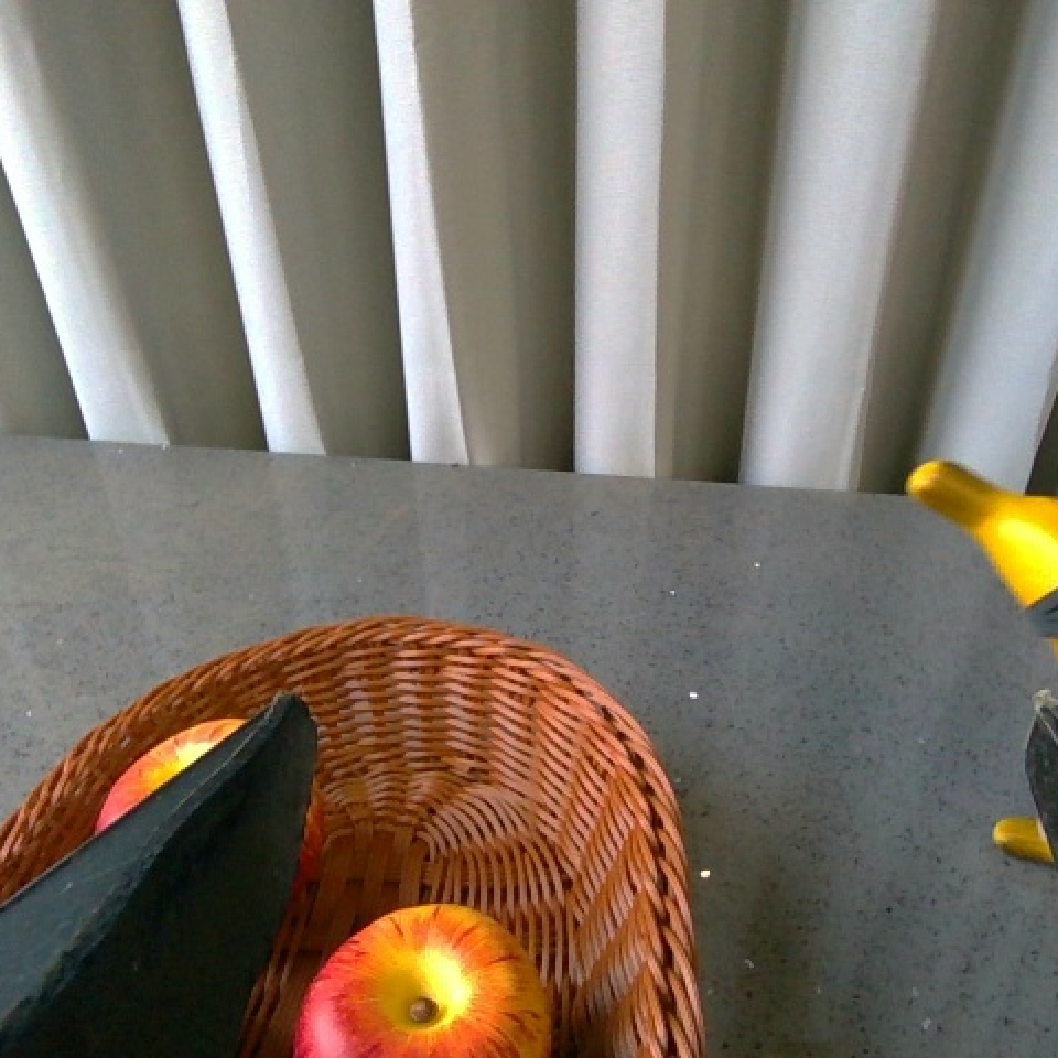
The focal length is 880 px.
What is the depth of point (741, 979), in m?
0.332
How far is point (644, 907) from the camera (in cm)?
27.7
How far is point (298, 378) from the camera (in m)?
0.656
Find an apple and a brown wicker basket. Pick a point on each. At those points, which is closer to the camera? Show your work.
Apple: at (435, 979), depth ≈ 24.8 cm
Brown wicker basket: at (488, 783), depth ≈ 39.3 cm
Depths: 24.8 < 39.3
Answer: apple
